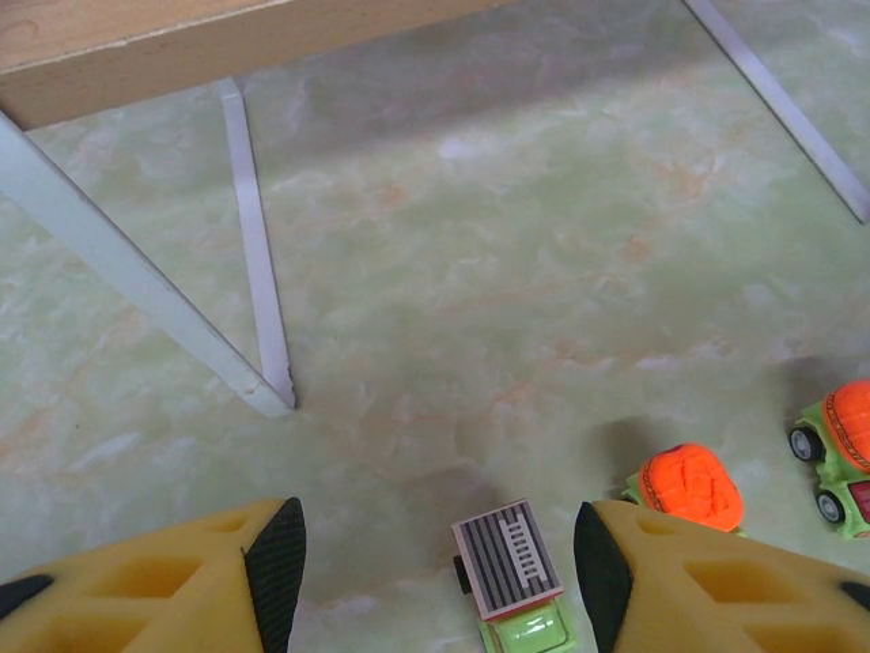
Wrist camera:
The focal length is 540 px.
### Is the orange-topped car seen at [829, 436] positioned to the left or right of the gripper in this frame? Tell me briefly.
That's right.

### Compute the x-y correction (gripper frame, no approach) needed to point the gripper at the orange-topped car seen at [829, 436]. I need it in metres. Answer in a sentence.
The gripper should go 0.137 meters to the right and 0.053 meters down.

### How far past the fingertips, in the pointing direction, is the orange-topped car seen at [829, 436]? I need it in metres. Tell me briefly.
About 0.079 meters along the axis.

